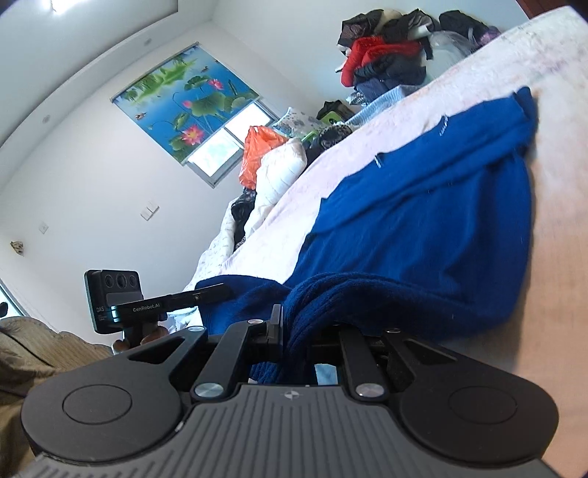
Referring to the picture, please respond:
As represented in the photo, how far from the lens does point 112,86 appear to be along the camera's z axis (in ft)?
7.442

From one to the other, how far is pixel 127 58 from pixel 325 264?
11.435 ft

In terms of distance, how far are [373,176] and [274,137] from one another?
117.8cm

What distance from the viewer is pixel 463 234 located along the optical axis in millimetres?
229

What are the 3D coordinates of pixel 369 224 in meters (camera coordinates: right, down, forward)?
(0.121, -0.030, 0.406)

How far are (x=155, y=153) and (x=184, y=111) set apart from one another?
1.904 ft

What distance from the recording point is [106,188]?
2.245 meters

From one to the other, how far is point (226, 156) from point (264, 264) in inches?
92.42

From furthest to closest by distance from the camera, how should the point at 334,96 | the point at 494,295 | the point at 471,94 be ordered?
the point at 334,96
the point at 471,94
the point at 494,295

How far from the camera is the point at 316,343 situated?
92 millimetres

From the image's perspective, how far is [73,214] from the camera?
81.96 inches

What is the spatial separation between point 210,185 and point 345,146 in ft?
6.597

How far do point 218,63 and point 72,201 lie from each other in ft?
7.692

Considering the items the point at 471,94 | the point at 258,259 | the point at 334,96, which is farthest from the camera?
the point at 334,96

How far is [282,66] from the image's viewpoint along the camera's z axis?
2.940 m

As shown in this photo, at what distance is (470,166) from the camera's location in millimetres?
264

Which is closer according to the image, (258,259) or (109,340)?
(258,259)

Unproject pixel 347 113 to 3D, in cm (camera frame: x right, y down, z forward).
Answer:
(66.5, -154.2, 290.3)

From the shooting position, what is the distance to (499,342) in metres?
0.143

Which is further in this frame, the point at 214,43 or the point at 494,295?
the point at 214,43

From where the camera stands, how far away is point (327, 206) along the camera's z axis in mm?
611

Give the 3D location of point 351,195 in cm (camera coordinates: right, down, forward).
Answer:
(12.4, -9.9, 53.8)
